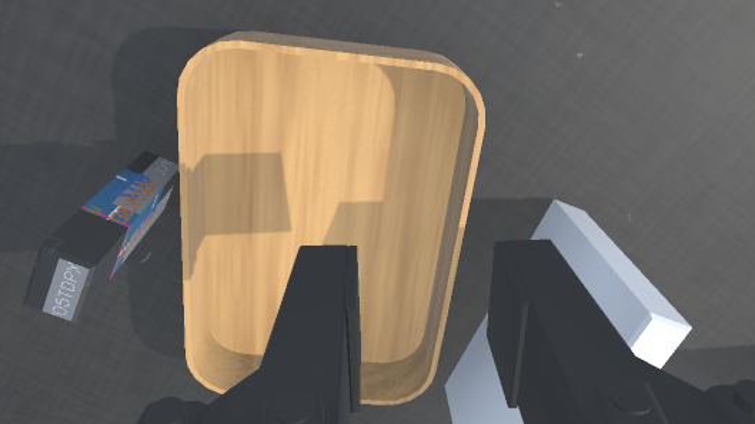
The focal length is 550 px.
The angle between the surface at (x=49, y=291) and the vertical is 90 degrees.
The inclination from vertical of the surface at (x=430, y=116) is 90 degrees.
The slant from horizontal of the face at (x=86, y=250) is 90 degrees.
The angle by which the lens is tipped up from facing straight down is 25 degrees.
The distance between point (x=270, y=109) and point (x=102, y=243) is 6 cm.
